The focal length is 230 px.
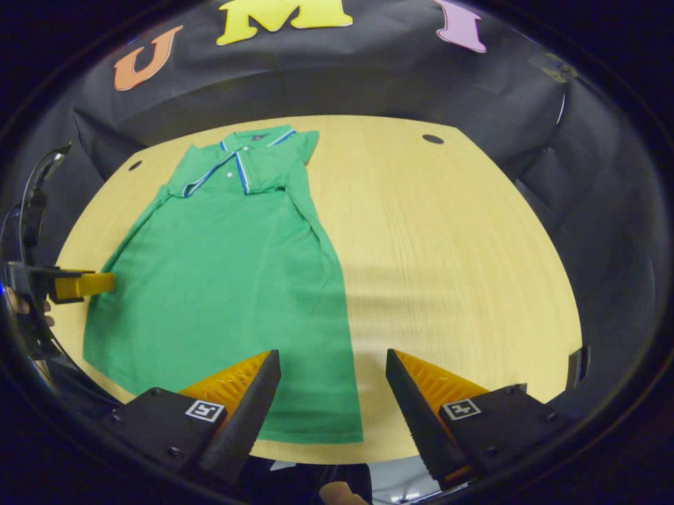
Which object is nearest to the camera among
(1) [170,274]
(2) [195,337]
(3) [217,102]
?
(2) [195,337]

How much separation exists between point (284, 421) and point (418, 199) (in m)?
0.334

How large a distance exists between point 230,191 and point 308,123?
1.093ft

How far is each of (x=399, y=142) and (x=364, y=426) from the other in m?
0.527

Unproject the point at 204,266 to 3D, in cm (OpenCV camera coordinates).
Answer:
(-14.9, 1.8, 22.3)

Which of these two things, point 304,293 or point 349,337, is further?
point 304,293

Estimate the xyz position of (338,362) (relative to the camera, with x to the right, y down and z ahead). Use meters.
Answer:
(0.001, 0.105, 0.169)

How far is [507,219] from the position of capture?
0.923ft

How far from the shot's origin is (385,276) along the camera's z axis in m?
0.222

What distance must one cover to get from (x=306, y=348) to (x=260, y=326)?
0.047 m

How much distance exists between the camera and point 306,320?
19.2cm

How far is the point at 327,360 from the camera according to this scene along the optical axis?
0.171 metres

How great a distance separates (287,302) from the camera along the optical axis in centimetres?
20.2

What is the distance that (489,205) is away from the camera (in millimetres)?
298

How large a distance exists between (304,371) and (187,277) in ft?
0.563

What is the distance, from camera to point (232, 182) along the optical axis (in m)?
0.319

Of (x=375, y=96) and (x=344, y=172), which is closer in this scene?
(x=344, y=172)

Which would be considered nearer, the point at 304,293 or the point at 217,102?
the point at 304,293

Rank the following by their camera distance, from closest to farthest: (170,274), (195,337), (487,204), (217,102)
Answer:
(195,337)
(170,274)
(487,204)
(217,102)

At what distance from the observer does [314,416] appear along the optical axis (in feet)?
0.452

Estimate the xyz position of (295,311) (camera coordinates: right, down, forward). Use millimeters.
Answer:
(-37, 61, 197)

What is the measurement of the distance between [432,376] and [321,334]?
0.110 metres

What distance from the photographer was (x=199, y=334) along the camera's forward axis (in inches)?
6.93
